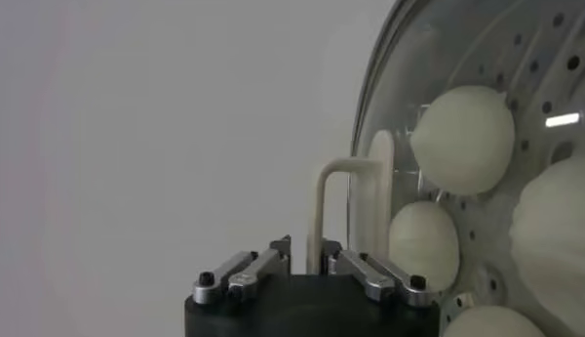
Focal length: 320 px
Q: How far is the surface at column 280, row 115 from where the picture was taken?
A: around 50.7 cm
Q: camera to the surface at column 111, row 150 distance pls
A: around 50.6 cm
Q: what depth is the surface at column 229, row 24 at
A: around 51.1 cm
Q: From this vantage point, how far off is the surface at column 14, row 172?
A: around 50.0 cm
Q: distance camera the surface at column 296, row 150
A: around 50.7 cm
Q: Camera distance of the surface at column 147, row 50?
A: around 51.3 cm
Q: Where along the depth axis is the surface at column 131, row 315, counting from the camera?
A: around 49.0 cm
